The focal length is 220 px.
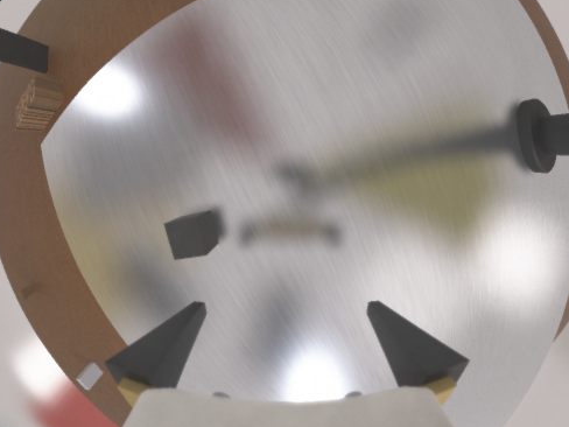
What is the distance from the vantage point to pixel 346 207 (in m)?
0.160

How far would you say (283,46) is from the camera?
0.139 m

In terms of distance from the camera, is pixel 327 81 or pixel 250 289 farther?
pixel 250 289

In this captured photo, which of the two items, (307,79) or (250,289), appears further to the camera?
(250,289)

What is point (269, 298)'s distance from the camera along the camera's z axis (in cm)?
17.5

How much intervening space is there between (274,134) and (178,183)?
82 mm

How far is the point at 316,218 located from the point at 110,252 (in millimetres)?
201

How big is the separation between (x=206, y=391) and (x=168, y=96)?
12.58 inches

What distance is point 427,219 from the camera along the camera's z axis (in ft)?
0.522

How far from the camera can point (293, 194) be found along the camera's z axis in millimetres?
159

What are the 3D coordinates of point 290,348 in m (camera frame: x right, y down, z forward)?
(0.006, 0.127, 0.184)

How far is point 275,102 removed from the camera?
5.82 inches

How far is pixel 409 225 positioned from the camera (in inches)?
6.32

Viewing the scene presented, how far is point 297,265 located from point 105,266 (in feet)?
0.653

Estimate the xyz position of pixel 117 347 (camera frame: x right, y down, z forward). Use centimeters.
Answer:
(-150.9, 118.6, 135.4)

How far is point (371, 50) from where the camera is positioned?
137 millimetres
